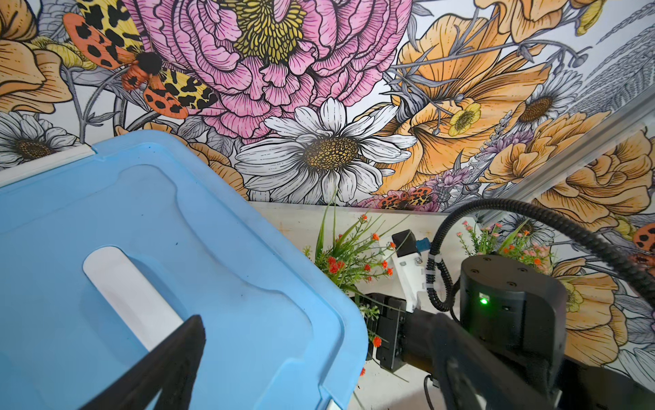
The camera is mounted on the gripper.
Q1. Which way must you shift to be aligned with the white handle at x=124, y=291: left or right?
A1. left

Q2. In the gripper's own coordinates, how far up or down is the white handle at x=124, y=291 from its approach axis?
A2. down: 4.8cm

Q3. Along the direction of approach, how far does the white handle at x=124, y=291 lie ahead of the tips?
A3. 6.2cm

